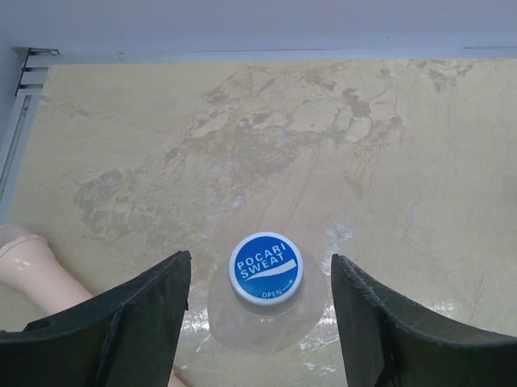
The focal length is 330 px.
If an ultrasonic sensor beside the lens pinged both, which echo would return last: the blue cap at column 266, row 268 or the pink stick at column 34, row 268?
the pink stick

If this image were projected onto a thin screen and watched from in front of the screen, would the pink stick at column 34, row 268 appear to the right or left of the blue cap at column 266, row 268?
left

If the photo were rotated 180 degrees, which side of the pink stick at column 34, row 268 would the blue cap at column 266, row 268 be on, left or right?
left

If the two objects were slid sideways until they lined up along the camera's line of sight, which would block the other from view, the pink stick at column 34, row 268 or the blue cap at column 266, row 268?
the blue cap

